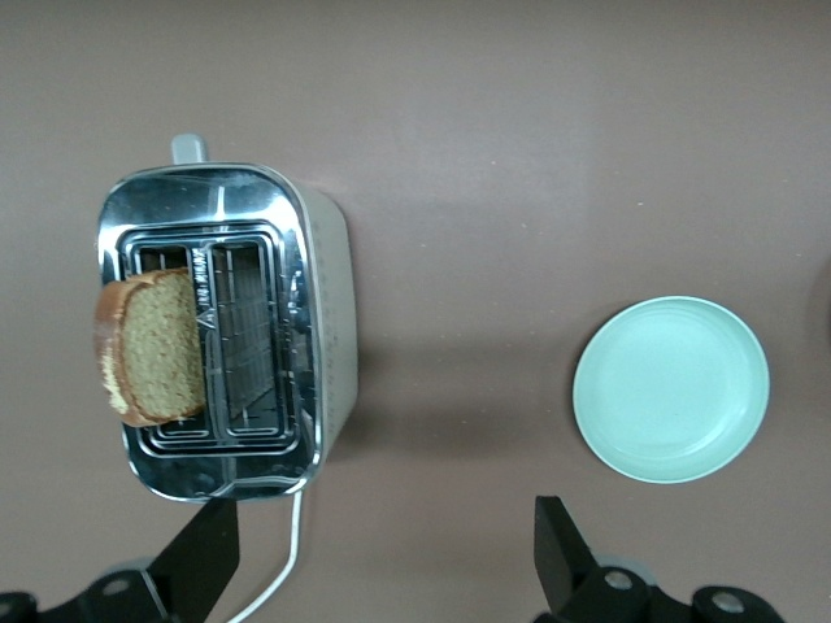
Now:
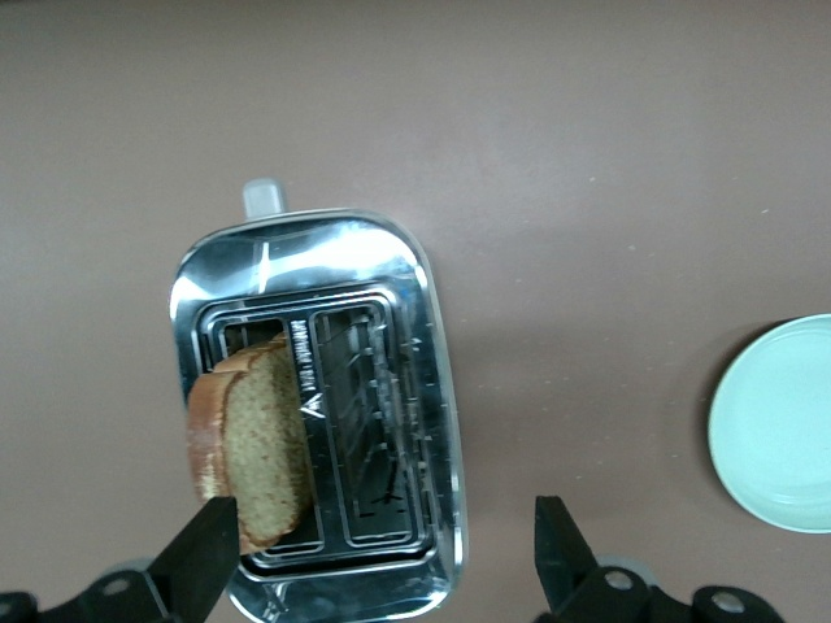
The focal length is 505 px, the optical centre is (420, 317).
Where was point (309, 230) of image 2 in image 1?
[211, 176]
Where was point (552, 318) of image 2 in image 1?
[450, 281]
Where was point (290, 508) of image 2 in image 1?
[185, 400]
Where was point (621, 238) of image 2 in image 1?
[515, 216]
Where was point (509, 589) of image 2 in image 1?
[398, 514]
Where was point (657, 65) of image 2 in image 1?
[557, 68]
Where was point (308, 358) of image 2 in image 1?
[204, 279]
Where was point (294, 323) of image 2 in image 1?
[194, 250]
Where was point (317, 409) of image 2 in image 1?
[209, 321]
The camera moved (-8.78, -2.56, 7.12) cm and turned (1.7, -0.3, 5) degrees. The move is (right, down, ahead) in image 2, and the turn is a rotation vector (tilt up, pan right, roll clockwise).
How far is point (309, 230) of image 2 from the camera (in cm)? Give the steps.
In image 1: (211, 176)
Lens distortion: small
Without the rotation = (211, 176) rotated by (-1.7, 0.3, -5) degrees = (205, 211)
Parallax in x = 205 - 309 = -104 px
Pixels from centre = 205 - 420 = -215 px
Depth = (focal length × move right - pixels from centre × move ahead) / parallax = (505 × (-8.78) - (-215) × 7.12) / (-104) = (-4433.9 - (-1530.8)) / (-104) = -2903.1 / (-104) = 27.9 cm
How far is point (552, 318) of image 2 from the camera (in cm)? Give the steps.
In image 1: (450, 281)
Lens distortion: small
Without the rotation = (450, 281) rotated by (-1.7, 0.3, -5) degrees = (450, 293)
Parallax in x = 450 - 552 = -102 px
Pixels from centre = 450 - 420 = 30 px
Depth = (focal length × move right - pixels from centre × move ahead) / parallax = (505 × (-8.78) - 30 × 7.12) / (-102) = (-4433.9 - 213.6) / (-102) = -4647.5 / (-102) = 45.6 cm
